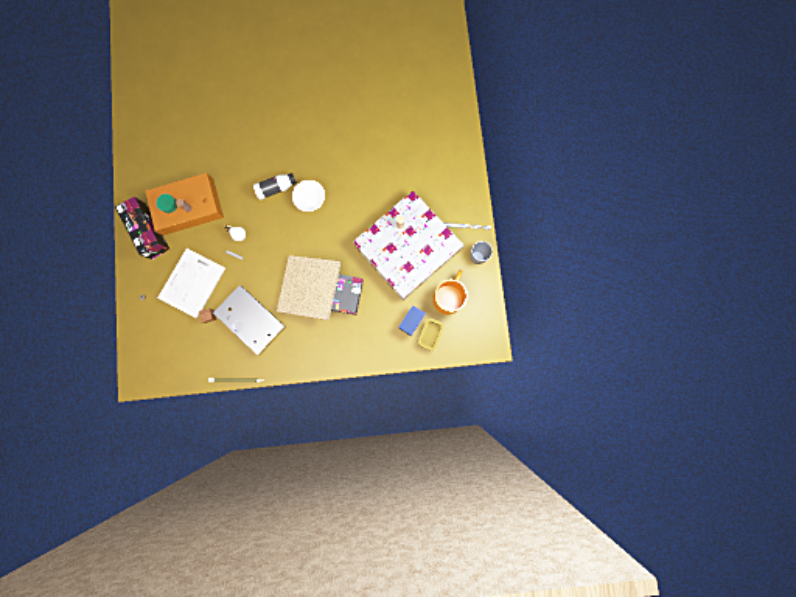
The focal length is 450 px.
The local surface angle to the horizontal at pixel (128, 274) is 0 deg.
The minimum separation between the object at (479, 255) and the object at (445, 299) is 3.9 cm.
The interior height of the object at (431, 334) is 2.0 cm.
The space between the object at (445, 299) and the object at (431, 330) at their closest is 2.5 cm.
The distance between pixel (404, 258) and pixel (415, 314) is 14.5 cm.
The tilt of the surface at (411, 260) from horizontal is 0 deg.
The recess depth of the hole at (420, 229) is 0.3 cm.
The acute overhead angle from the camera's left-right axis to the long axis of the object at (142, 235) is 60 deg.
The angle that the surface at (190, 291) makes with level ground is 2 deg.
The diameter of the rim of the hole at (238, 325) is 3.0 cm.
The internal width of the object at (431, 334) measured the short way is 3.5 cm.
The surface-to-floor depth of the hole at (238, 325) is 1.7 cm.
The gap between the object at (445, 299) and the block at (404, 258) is 3.6 cm.
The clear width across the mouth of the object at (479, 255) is 4.8 cm.
